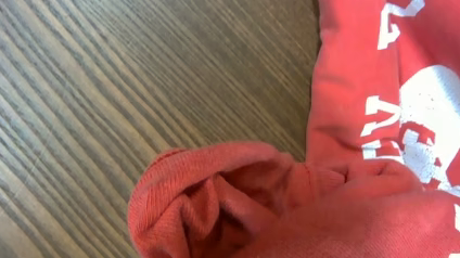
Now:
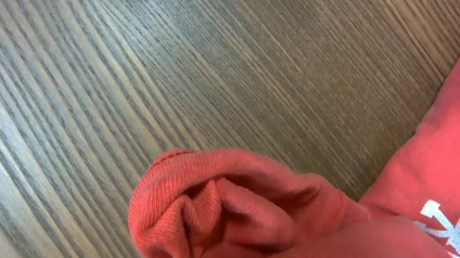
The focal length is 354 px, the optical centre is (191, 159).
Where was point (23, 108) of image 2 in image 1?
out of view
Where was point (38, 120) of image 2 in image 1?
out of view
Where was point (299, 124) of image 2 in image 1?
[225, 21]
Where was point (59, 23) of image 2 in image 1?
out of view
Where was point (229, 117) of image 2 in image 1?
[147, 20]
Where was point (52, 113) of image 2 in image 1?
out of view
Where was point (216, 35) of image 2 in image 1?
out of view
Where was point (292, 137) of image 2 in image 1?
[218, 37]
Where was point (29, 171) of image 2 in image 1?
out of view
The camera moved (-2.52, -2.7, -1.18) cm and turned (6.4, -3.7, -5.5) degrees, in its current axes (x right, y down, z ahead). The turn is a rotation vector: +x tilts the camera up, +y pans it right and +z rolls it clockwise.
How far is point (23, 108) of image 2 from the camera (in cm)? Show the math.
Same point in image 1: out of view, so can't triangulate
Depth: about 19.7 cm
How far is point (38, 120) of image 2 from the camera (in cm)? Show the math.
Same point in image 1: out of view, so can't triangulate
Depth: about 19.7 cm
